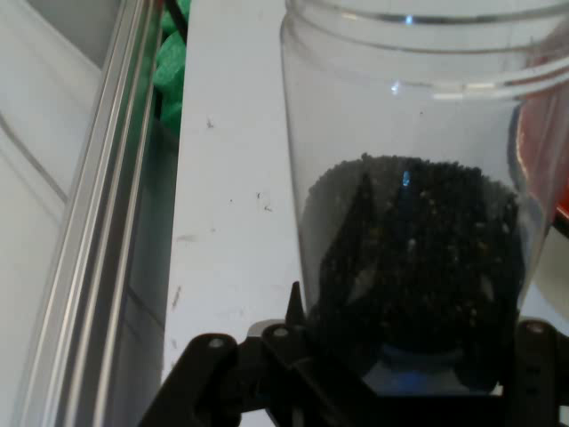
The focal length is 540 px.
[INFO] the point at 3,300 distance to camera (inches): 21.8
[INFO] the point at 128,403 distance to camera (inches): 24.3
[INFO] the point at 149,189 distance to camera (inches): 32.5
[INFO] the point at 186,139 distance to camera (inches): 21.3
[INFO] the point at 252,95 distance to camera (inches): 20.2
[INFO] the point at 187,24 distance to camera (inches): 29.2
